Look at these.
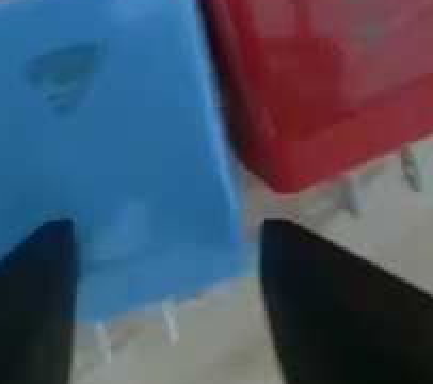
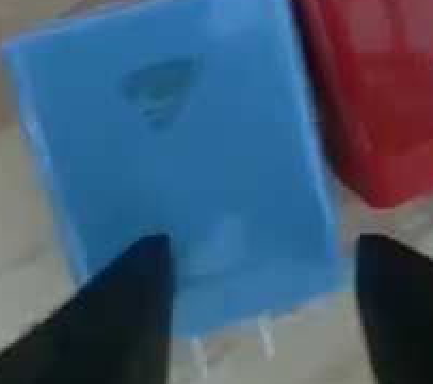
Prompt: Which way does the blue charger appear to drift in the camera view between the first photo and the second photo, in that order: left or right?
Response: right

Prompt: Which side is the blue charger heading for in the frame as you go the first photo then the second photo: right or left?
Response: right

